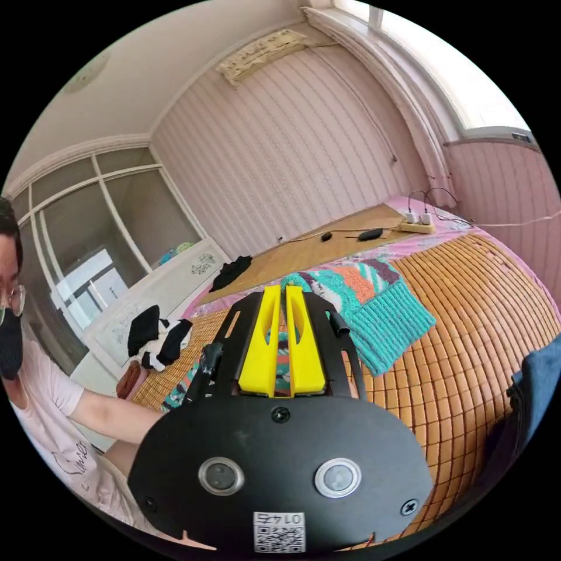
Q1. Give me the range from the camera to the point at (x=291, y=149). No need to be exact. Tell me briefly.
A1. Looks like 1.1 meters.

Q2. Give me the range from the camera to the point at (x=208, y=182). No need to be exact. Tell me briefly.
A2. Looks like 1.5 meters.

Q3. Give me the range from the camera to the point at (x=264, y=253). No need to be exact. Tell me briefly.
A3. Looks like 1.6 meters.

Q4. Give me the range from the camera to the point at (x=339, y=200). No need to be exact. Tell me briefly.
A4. Looks like 1.3 meters.

